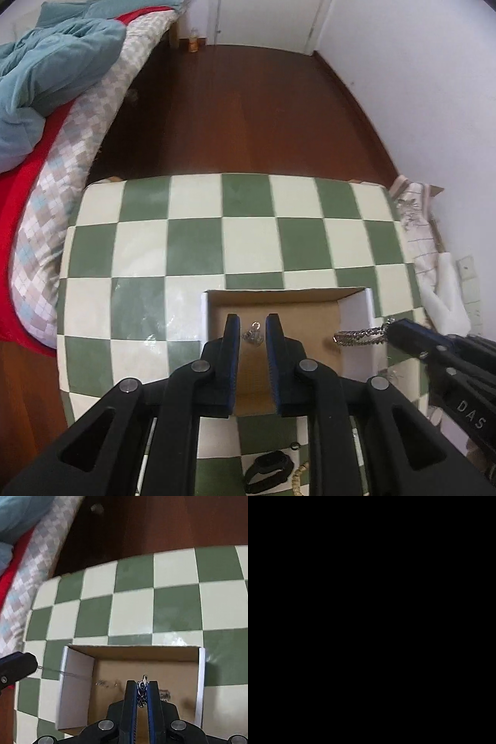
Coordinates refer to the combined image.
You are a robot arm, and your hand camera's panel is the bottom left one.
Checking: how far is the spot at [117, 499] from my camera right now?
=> 130.6 cm
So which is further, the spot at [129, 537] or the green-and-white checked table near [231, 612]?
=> the spot at [129, 537]
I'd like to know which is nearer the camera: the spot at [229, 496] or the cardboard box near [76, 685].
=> the cardboard box near [76, 685]
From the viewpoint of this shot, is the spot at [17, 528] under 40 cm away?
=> no
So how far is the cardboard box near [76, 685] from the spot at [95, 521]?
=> 129.5 cm
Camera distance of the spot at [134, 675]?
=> 27.9 cm
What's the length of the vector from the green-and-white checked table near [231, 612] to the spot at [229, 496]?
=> 113.3 cm
